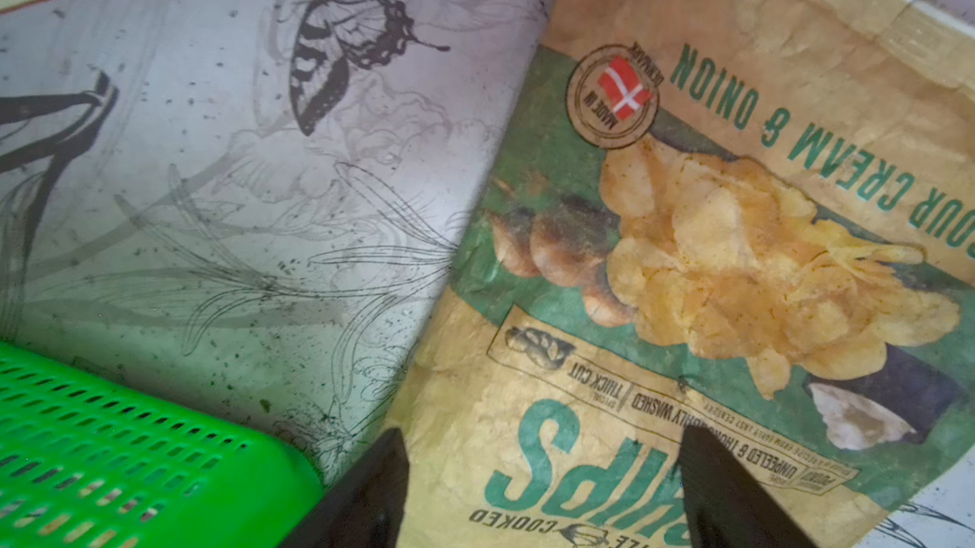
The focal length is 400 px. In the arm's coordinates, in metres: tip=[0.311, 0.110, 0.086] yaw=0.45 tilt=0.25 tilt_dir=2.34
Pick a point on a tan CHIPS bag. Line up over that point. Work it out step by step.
Tan CHIPS bag: pixel (791, 243)
Spot straight below the gripper: (560, 336)
Offset right in the image: about 0.080 m
Offset up in the image: about 0.035 m
Image right, in the arm's axes = (cos(yaw), sin(yaw)) = (cos(0.45), sin(0.45)) = (0.900, 0.435)
Image up, in the arm's axes = (-sin(yaw), cos(yaw)) = (-0.435, 0.900)
Move = offset right * image right + offset up * image up = 0.080 * (0.900, 0.435) + 0.035 * (-0.435, 0.900) = (0.057, 0.066) m
New position = tip + move = (0.311, 0.110) + (0.057, 0.066) = (0.368, 0.176) m
Distance to move = sqrt(0.057^2 + 0.066^2) = 0.087 m
Lined up already (within 0.02 m)? 0.087 >= 0.02, so no
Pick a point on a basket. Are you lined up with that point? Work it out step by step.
Basket: pixel (135, 492)
Spot straight below the gripper: (560, 336)
Offset right in the image: about -0.150 m
Offset up in the image: about -0.050 m
Image right, in the arm's axes = (cos(yaw), sin(yaw)) = (cos(0.45), sin(0.45)) = (0.900, 0.435)
Image up, in the arm's axes = (-sin(yaw), cos(yaw)) = (-0.435, 0.900)
Move = offset right * image right + offset up * image up = -0.150 * (0.900, 0.435) + (-0.050) * (-0.435, 0.900) = (-0.113, -0.110) m
New position = tip + move = (0.311, 0.110) + (-0.113, -0.110) = (0.198, 0.000) m
Distance to move = sqrt((-0.113)^2 + (-0.110)^2) = 0.158 m
Lined up (within 0.02 m)? 0.158 >= 0.02, so no
